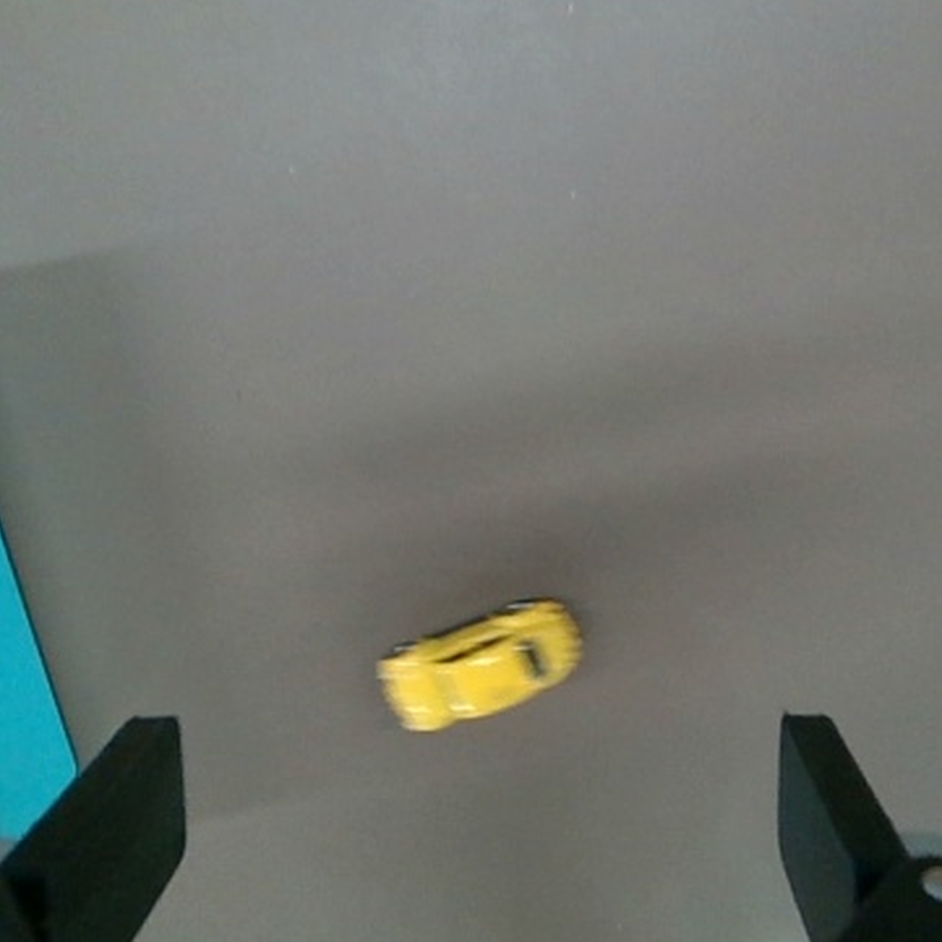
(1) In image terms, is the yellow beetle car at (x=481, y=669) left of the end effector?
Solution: yes
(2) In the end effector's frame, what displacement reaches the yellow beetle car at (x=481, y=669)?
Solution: 25 mm left, then 137 mm down, then 356 mm forward
